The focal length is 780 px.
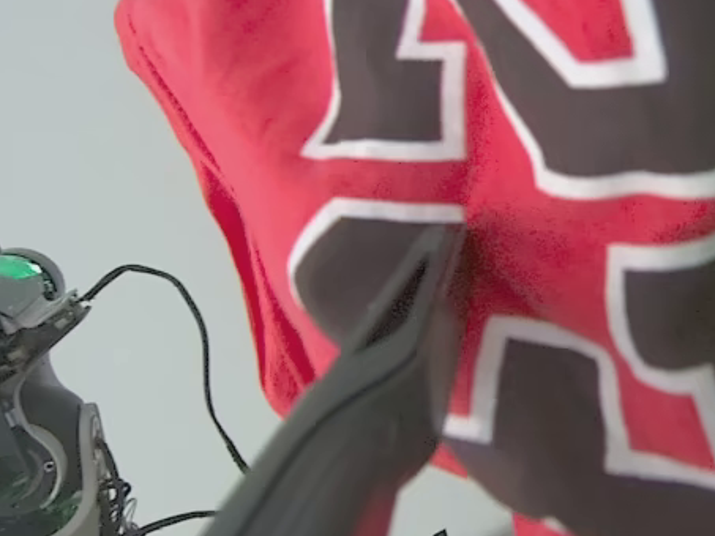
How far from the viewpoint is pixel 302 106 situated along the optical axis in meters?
0.136

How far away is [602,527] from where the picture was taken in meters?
0.093

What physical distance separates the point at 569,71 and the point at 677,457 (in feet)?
0.151

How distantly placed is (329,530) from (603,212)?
0.134 feet

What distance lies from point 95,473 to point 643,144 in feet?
1.099

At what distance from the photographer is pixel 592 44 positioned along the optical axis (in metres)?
0.073

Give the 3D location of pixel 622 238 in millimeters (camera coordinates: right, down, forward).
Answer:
(28, -3, 80)

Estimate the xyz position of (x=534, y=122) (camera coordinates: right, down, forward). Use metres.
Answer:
(0.019, -0.016, 0.085)

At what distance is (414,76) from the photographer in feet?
0.347

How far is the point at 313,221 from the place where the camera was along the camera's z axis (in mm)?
119

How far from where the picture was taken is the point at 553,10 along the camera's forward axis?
0.075 meters

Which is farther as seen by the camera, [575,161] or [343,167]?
[343,167]

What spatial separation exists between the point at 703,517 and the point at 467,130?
5.6 cm

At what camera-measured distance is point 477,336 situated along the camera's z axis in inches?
4.08

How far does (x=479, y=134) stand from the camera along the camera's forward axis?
0.101 meters

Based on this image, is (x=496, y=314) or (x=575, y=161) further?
(x=496, y=314)

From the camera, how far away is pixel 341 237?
0.114m

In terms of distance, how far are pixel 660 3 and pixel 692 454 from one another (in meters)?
0.050

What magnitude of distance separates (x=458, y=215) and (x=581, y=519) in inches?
1.66

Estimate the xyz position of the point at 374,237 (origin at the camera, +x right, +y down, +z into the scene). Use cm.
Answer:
(0.2, -0.4, 11.1)
